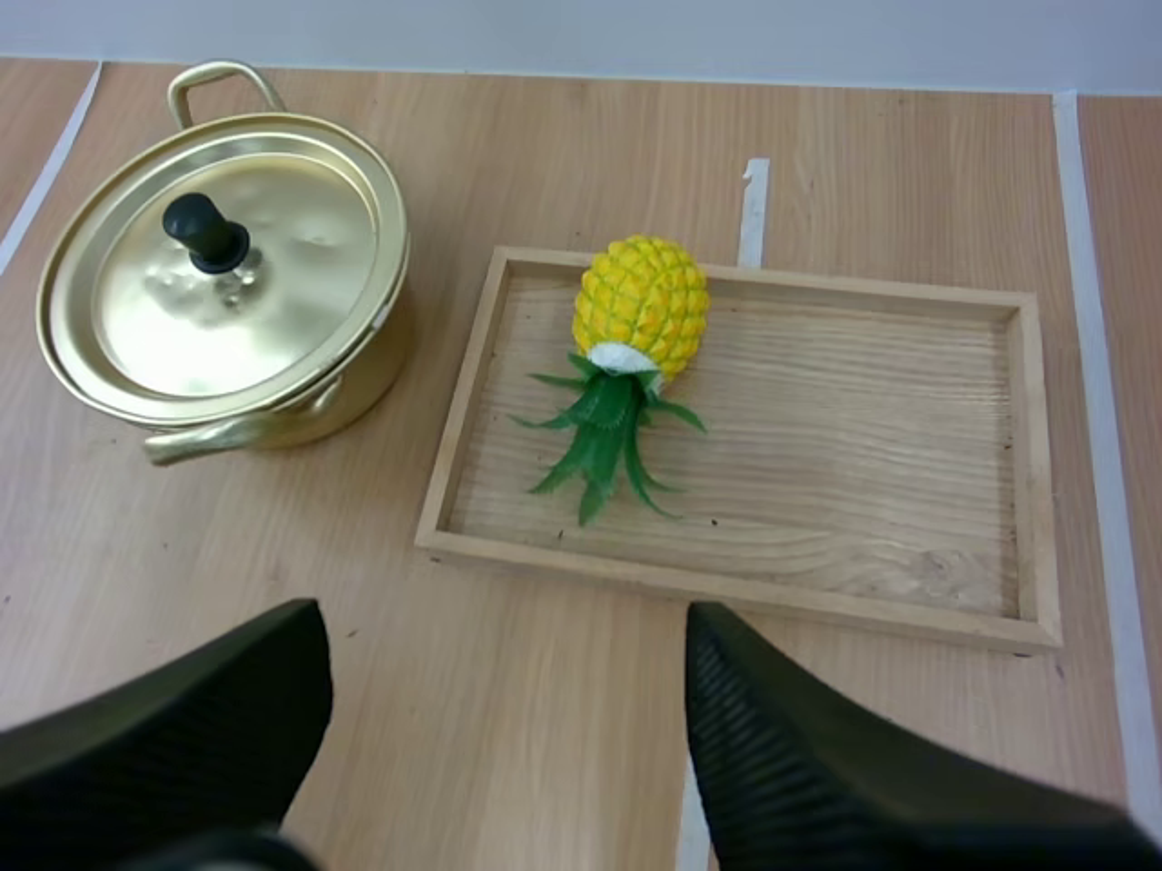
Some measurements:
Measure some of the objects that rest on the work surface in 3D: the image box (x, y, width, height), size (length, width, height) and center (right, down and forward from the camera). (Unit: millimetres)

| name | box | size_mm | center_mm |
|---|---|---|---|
| gold metal pot | [38, 62, 372, 403] | [170, 167, 100] | [-159, -73, 339] |

